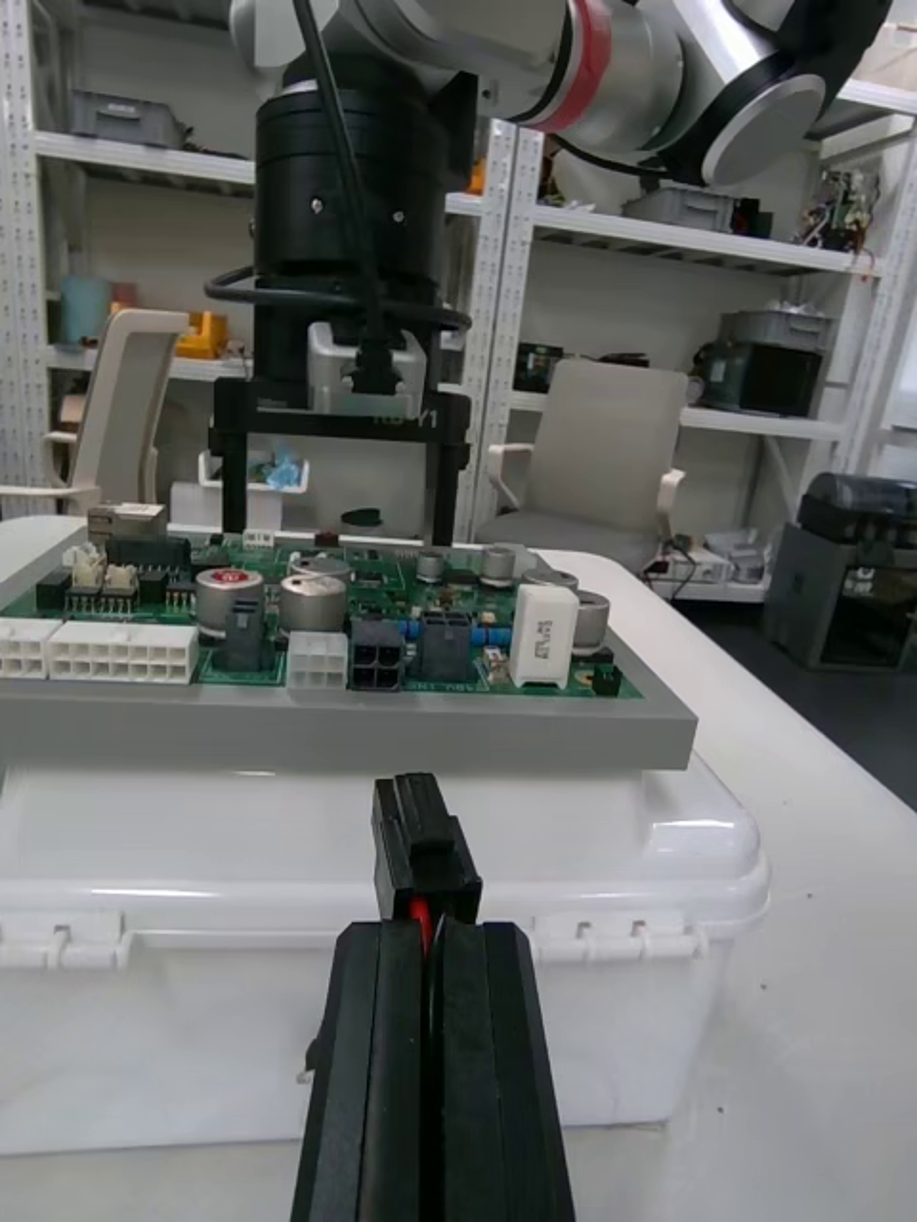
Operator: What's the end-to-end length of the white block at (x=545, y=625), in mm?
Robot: 25 mm.
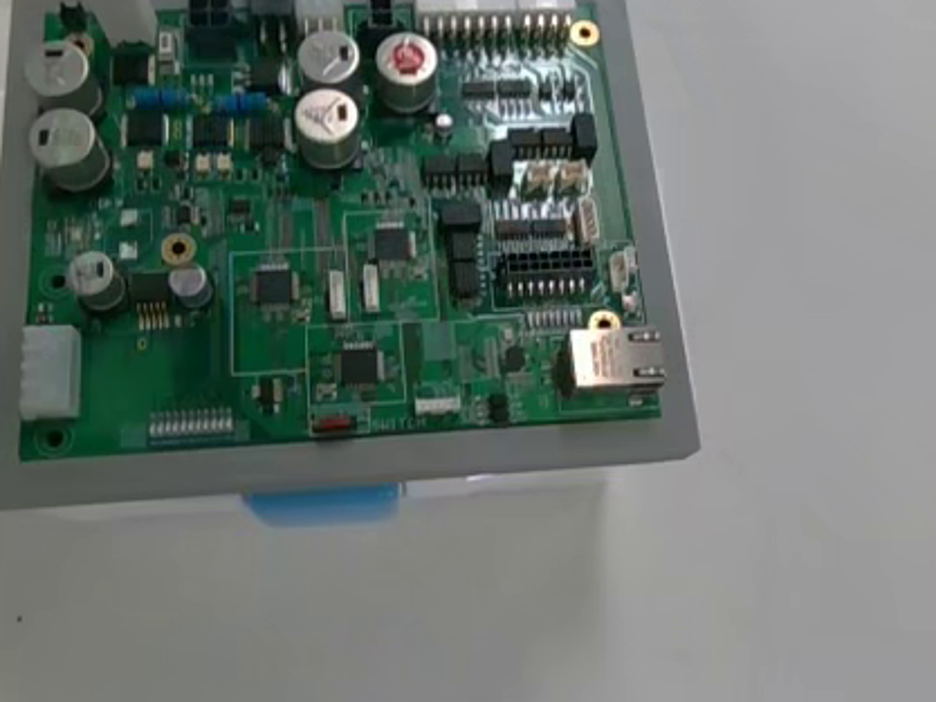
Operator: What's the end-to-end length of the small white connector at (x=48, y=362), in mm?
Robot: 25 mm.
